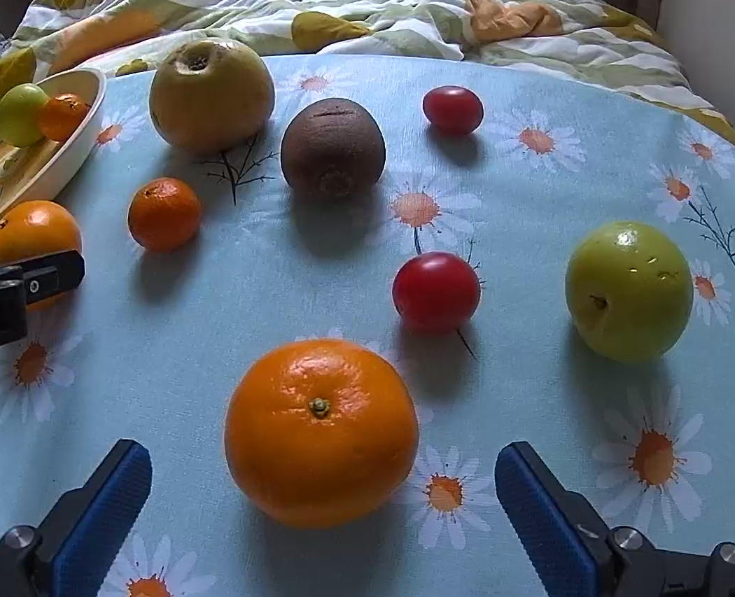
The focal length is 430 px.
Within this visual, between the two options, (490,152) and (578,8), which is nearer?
(490,152)

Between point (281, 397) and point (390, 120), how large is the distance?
0.19m

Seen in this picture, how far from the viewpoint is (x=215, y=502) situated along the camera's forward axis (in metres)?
0.14

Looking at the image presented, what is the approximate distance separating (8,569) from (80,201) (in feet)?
0.78

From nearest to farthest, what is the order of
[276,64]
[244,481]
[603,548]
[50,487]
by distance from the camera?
[603,548], [244,481], [50,487], [276,64]

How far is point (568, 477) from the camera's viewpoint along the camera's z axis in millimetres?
137

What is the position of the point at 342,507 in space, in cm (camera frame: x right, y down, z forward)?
(-0.6, 5.6, 10.5)

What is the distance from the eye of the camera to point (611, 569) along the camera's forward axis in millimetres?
60

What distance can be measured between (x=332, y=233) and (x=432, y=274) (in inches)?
2.44

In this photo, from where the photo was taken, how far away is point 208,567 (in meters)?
0.12

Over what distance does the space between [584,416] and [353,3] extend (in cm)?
90.6

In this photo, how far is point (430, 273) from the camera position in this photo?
0.15 m

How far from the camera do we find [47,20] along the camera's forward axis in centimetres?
69.4

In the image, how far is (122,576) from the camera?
0.383 ft

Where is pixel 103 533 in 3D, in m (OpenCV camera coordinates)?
(-0.057, 0.051, 0.071)

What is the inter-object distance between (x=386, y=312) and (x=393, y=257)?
28 millimetres

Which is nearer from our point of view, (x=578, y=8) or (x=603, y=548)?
(x=603, y=548)

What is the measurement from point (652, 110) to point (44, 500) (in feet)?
1.46

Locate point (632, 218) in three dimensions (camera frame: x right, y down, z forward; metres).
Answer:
(0.145, -0.045, 0.199)

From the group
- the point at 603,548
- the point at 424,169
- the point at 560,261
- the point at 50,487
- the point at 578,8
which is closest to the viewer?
the point at 603,548

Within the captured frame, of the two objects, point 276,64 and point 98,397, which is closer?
point 98,397

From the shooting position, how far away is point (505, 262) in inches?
7.29

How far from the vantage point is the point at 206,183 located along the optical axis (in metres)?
0.22
